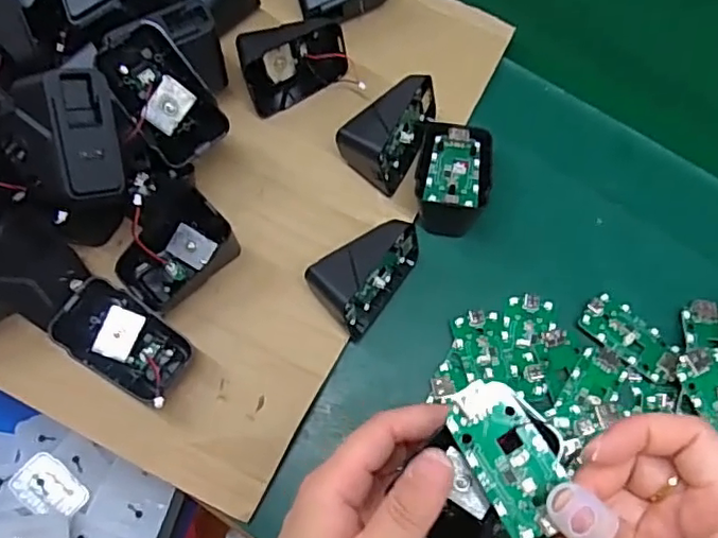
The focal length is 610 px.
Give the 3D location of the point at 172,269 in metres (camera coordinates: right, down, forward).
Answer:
(-0.111, 0.001, 0.374)

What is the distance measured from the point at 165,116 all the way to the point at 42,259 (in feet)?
0.347

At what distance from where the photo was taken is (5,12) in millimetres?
371

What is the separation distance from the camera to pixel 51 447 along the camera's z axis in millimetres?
604

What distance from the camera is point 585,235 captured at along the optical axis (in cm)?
38.5

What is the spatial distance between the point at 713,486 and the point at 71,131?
1.078 ft

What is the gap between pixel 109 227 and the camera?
1.290ft

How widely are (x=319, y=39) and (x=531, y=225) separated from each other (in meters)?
0.188

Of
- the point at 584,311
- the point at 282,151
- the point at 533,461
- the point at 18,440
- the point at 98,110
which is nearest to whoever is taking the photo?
the point at 533,461

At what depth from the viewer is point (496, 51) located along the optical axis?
429 mm

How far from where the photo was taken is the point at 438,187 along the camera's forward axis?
0.369 m

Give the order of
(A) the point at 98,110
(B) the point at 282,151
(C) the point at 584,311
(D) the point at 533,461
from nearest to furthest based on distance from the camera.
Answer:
(D) the point at 533,461
(A) the point at 98,110
(C) the point at 584,311
(B) the point at 282,151

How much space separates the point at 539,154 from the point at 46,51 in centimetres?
32.3

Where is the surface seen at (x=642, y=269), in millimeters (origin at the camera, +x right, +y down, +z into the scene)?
(176, 0, 375)

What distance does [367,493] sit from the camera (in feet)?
0.817

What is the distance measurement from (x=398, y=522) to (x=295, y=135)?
27.8 cm

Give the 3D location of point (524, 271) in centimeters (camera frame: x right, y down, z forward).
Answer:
(10.4, 0.2, 38.1)

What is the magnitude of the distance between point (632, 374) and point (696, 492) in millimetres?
144

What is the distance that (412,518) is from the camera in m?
0.222

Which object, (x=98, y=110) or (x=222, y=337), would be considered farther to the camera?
(x=222, y=337)

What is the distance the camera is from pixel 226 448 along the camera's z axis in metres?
0.346

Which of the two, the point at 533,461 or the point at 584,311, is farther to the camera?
the point at 584,311

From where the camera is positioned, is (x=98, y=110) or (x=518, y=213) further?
(x=518, y=213)
